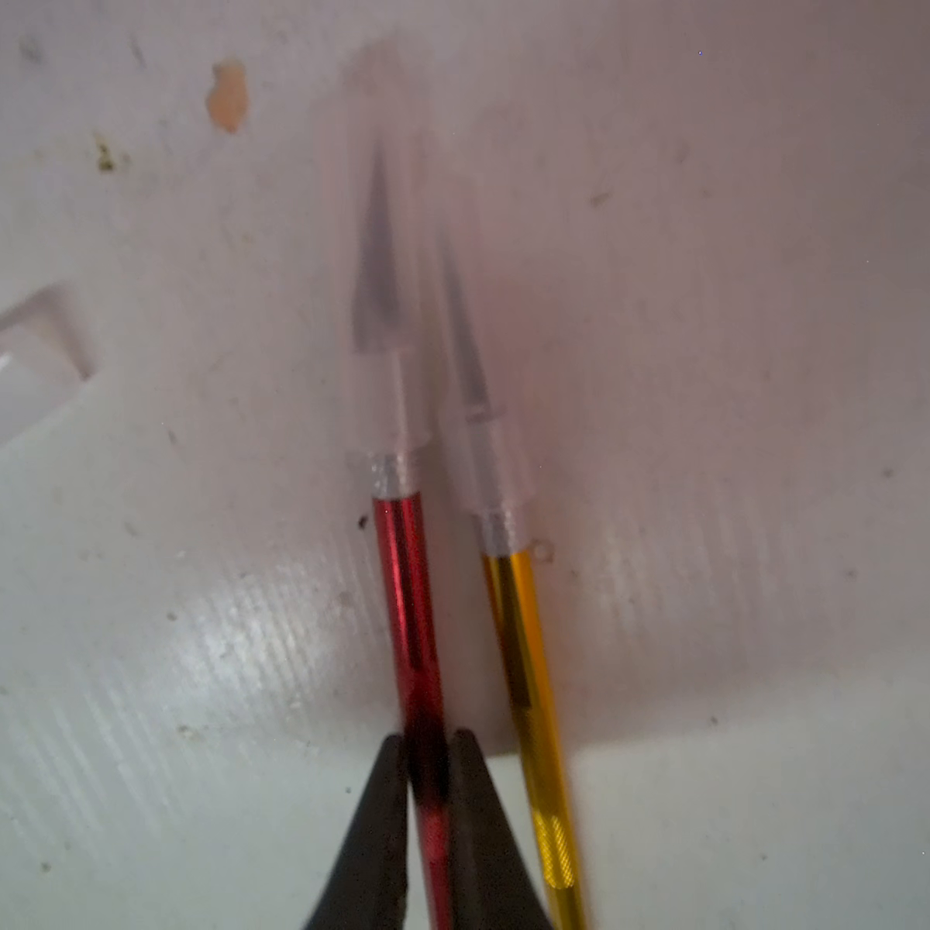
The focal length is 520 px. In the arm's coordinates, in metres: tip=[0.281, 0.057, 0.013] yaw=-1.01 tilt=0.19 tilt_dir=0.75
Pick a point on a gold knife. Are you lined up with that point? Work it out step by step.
Gold knife: at (520, 644)
Where the gripper would land: (437, 761)
Error right in the image ~ 0.013 m
Error up in the image ~ 0.025 m
Image right, in the arm's axes = (cos(yaw), sin(yaw)) = (cos(-1.01), sin(-1.01)) = (0.532, -0.847)
Image up, in the arm's axes = (-sin(yaw), cos(yaw)) = (0.847, 0.532)
Move = error right * image right + error up * image up = 0.013 * (0.532, -0.847) + 0.025 * (0.847, 0.532) = (0.028, 0.002) m
New position = tip + move = (0.281, 0.057) + (0.028, 0.002) = (0.309, 0.059) m
Length of the move = sqrt(0.028**2 + 0.002**2) = 0.028 m
Lined up (within 0.02 m)? 0.028 >= 0.02, so no
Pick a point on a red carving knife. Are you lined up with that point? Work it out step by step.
Red carving knife: at (400, 581)
Where the gripper would land: (437, 761)
Error right in the image ~ -0.006 m
Error up in the image ~ 0.034 m
Image right, in the arm's axes = (cos(yaw), sin(yaw)) = (cos(-1.01), sin(-1.01)) = (0.532, -0.847)
Image up, in the arm's axes = (-sin(yaw), cos(yaw)) = (0.847, 0.532)
Move = error right * image right + error up * image up = -0.006 * (0.532, -0.847) + 0.034 * (0.847, 0.532) = (0.026, 0.023) m
New position = tip + move = (0.281, 0.057) + (0.026, 0.023) = (0.307, 0.080) m
Length of the move = sqrt(0.026**2 + 0.023**2) = 0.035 m
Lined up (within 0.02 m)? 0.035 >= 0.02, so no
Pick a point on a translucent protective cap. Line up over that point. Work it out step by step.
Translucent protective cap: at (379, 378)
Where the gripper would land: (437, 761)
Error right in the image ~ -0.009 m
Error up in the image ~ 0.065 m
Image right, in the arm's axes = (cos(yaw), sin(yaw)) = (cos(-1.01), sin(-1.01)) = (0.532, -0.847)
Image up, in the arm's axes = (-sin(yaw), cos(yaw)) = (0.847, 0.532)
Move = error right * image right + error up * image up = -0.009 * (0.532, -0.847) + 0.065 * (0.847, 0.532) = (0.050, 0.042) m
New position = tip + move = (0.281, 0.057) + (0.050, 0.042) = (0.331, 0.099) m
Length of the move = sqrt(0.050**2 + 0.042**2) = 0.065 m
Lined up before moving (within 0.02 m)? 0.065 >= 0.02, so no
